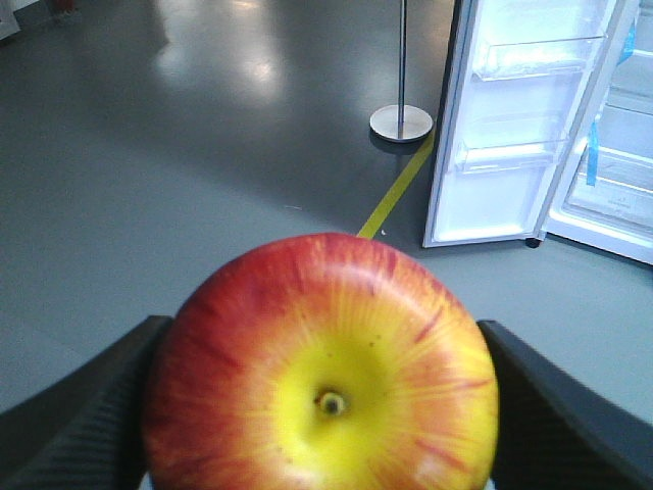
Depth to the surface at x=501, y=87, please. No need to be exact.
122 cm
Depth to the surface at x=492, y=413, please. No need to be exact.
10 cm
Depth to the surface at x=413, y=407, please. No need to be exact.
9 cm
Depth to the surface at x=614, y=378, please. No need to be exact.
133 cm
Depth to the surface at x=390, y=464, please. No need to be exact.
9 cm
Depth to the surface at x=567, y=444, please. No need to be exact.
8 cm
